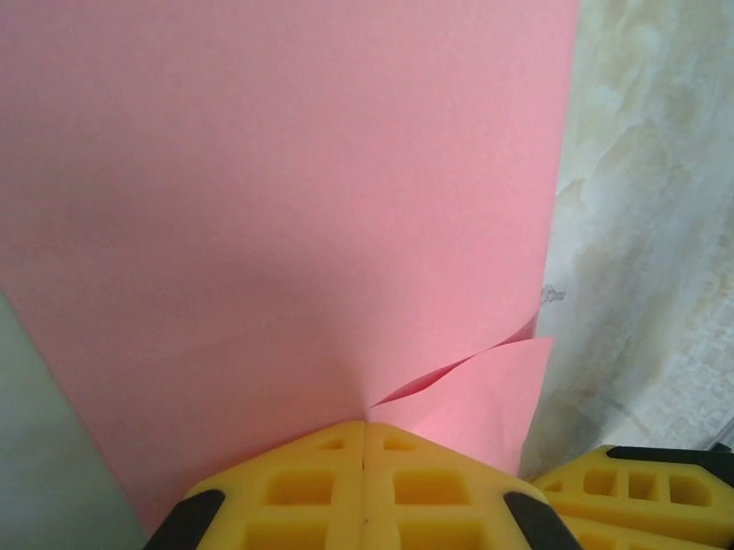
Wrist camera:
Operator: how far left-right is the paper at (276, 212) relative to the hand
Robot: Left: 1.2 cm.
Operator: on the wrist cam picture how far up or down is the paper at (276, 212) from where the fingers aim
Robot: Up: 5.3 cm.
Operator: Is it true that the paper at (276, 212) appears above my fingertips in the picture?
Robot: Yes.
